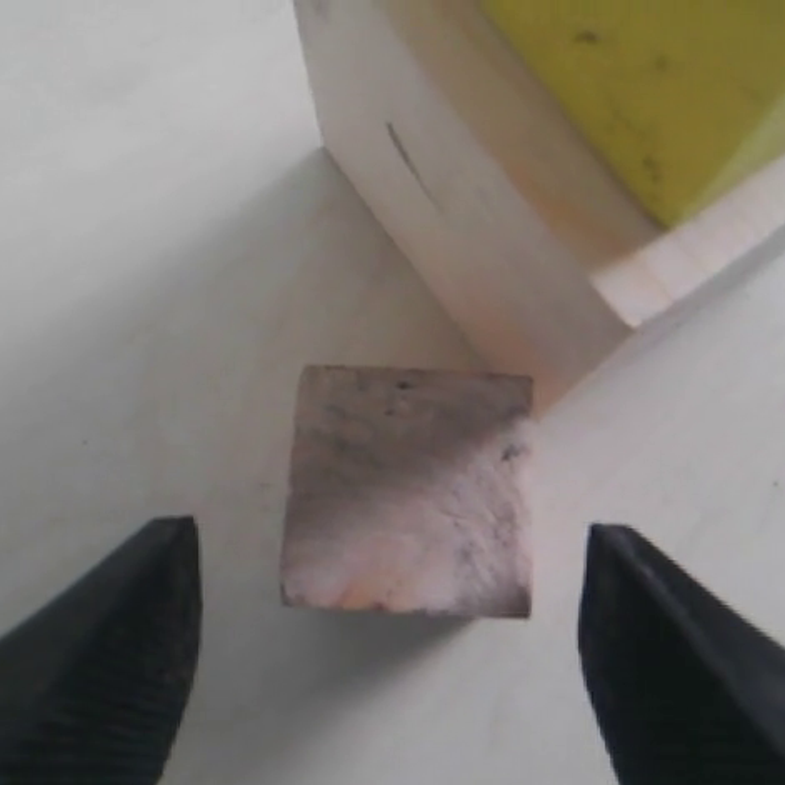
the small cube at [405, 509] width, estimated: 1.5 inches
